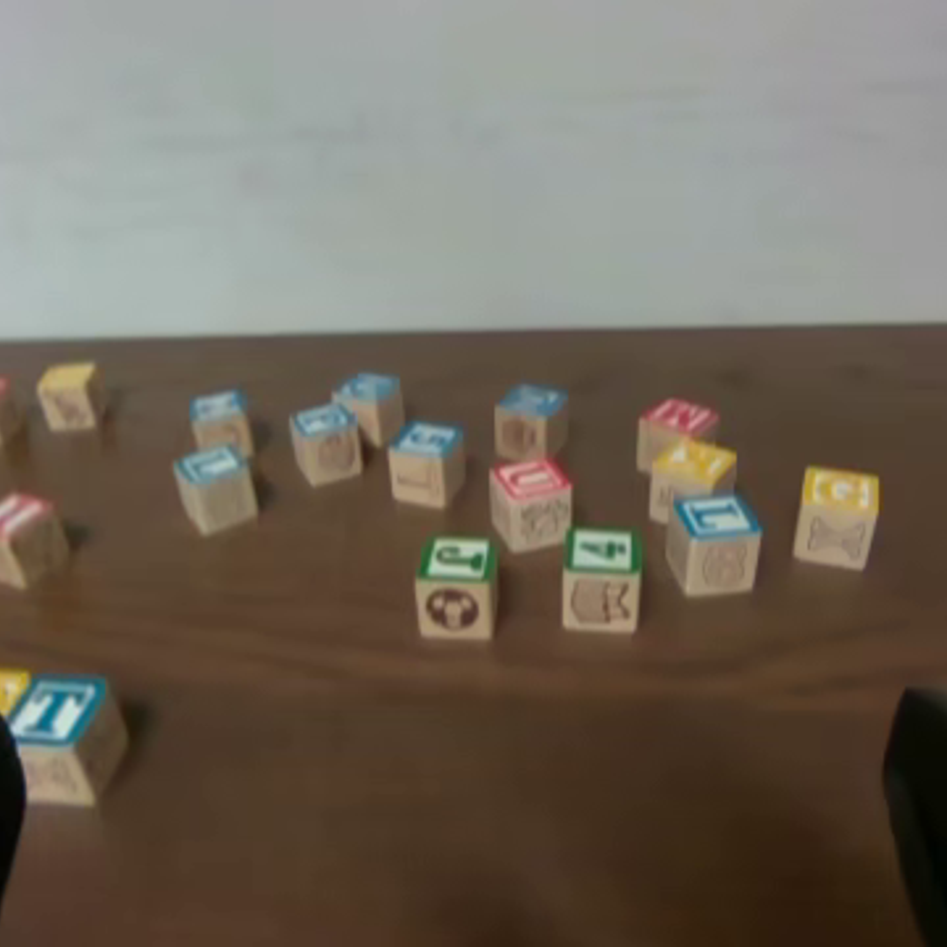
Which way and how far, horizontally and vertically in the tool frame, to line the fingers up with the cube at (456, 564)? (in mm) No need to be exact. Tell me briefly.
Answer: Move 8 mm to the right and 107 mm down.
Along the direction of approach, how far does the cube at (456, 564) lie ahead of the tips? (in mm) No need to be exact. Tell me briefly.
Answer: It's 226 mm.
